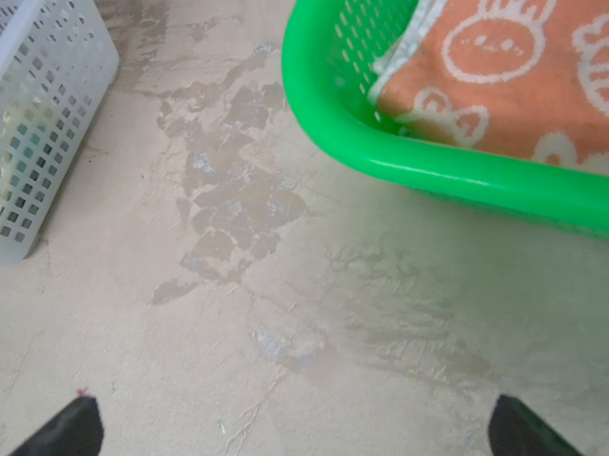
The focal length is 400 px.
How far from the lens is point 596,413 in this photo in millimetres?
182

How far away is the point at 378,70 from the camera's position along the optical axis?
0.22 m

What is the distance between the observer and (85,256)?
29.6 centimetres

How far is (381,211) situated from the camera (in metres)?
0.24

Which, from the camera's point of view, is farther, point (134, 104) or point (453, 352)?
point (134, 104)

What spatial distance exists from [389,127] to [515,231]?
0.275 feet

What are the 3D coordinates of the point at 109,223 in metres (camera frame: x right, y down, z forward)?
(-0.147, -0.004, 0.299)

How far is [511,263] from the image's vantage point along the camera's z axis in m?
0.21

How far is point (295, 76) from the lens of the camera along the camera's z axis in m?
0.17

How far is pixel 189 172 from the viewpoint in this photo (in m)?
0.29

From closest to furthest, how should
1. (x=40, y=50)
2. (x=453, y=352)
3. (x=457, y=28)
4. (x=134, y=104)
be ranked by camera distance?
(x=453, y=352) < (x=457, y=28) < (x=40, y=50) < (x=134, y=104)

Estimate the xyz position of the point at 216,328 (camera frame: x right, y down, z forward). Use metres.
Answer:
(-0.054, 0.056, 0.246)

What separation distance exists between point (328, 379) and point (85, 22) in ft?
0.99

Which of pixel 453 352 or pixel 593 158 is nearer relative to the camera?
pixel 593 158

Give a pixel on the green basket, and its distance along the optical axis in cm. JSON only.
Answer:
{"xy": [535, 192], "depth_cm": 12.2}

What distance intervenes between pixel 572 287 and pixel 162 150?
278 mm

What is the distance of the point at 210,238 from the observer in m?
0.27

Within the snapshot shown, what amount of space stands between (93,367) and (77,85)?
7.91 inches
